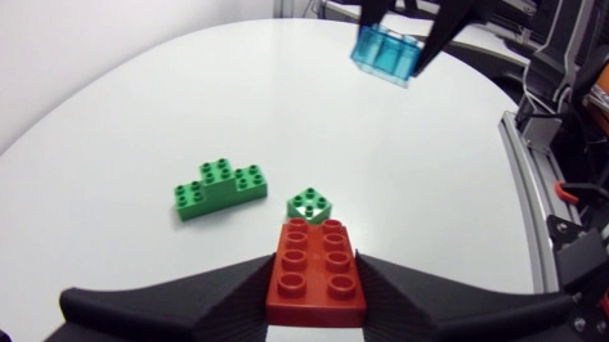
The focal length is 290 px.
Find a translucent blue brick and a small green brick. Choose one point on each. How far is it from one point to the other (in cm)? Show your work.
Translucent blue brick: at (385, 52), depth ≈ 13.2 cm
Small green brick: at (308, 206), depth ≈ 27.2 cm
Difference across the image ≈ 9.5 cm
Depth difference = 27.2 − 13.2 = 14.0 cm
Straight-line distance = √(difference across the image² + depth difference²) = √(9.5² + 14.0²) = 16.9 cm
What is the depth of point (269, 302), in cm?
8.6
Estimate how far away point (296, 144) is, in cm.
37.6
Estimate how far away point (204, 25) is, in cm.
86.1
